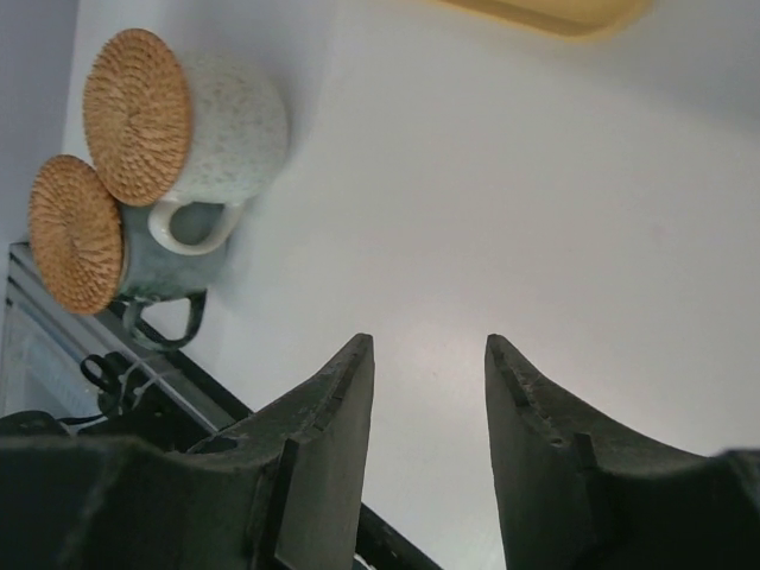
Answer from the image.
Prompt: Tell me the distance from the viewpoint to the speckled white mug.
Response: I'd say 0.310 m.

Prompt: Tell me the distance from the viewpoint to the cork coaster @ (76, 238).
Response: I'd say 0.338 m.

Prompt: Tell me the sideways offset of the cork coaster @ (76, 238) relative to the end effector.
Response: About 0.237 m to the left.

